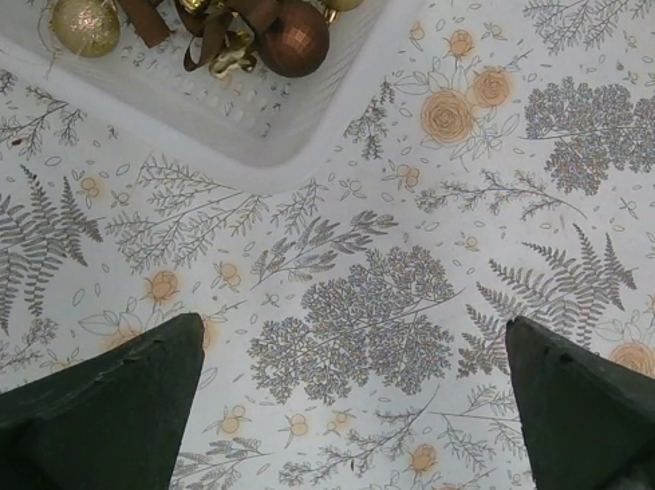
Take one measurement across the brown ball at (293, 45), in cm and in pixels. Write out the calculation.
Actual span ≈ 4.5 cm
Edges: (277, 72), (316, 9)
Apparent span = √((316 − 277)² + (72 − 9)²) = 74 px
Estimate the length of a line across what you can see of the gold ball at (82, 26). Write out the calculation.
Actual span ≈ 3.6 cm
Edges: (64, 45), (106, 4)
Apparent span = √((106 − 64)² + (45 − 4)²) = 59 px
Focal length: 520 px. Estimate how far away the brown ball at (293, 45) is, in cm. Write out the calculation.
Distance = focal length × actual span ÷ apparent span = 520 × 4.5 ÷ 74 = 31.6 cm
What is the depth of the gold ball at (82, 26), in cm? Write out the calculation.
Distance = focal length × actual span ÷ apparent span = 520 × 3.6 ÷ 59 = 31.7 cm
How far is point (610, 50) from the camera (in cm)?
39.9
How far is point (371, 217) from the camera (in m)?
0.374
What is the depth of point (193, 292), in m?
0.358
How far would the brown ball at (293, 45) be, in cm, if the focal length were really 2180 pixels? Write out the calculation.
Distance = focal length × actual span ÷ apparent span = 2180 × 4.5 ÷ 74 = 132.6 cm
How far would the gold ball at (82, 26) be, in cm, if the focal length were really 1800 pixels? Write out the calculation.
Distance = focal length × actual span ÷ apparent span = 1800 × 3.6 ÷ 59 = 109.8 cm
